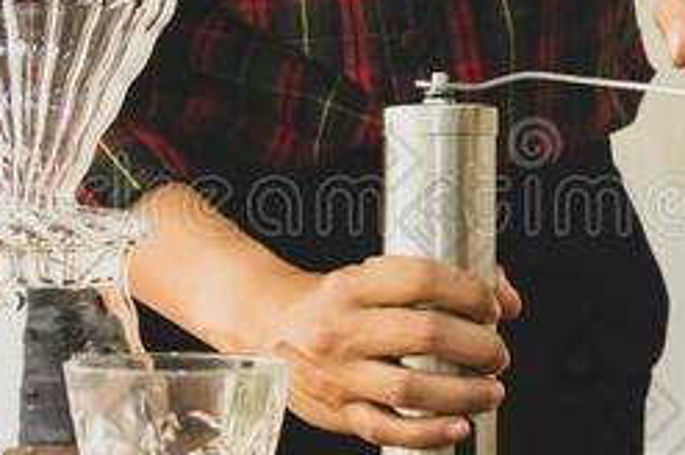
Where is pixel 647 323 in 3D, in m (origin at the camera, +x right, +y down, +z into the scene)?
(0.22, 0.07, 1.37)

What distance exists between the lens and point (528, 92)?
49.8 inches

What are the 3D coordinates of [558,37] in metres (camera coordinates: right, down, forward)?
(0.15, -0.13, 1.28)

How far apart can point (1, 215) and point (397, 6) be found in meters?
0.52

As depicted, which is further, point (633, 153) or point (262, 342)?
point (633, 153)

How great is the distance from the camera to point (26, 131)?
81cm

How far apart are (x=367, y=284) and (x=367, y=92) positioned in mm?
460

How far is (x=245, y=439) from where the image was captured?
0.65 m

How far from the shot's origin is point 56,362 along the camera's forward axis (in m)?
0.75

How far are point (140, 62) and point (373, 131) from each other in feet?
1.33

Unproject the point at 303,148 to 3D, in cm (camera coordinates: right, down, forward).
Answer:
(-3, -5, 125)

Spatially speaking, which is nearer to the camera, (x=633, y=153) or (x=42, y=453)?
(x=42, y=453)

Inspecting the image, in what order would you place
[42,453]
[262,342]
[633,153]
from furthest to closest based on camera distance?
[633,153] → [262,342] → [42,453]

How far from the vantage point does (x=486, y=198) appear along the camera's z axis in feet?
2.56

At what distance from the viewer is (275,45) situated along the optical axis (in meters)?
1.24

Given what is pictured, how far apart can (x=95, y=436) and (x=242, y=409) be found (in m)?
0.05

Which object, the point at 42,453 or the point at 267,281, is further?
the point at 267,281

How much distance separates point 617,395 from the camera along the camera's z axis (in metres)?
1.35

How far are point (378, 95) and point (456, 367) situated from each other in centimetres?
48

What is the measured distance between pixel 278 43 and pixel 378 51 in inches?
2.6

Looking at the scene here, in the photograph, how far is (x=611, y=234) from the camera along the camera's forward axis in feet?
4.45

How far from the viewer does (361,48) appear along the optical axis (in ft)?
4.04

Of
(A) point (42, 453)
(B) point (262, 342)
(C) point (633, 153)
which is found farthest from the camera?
(C) point (633, 153)
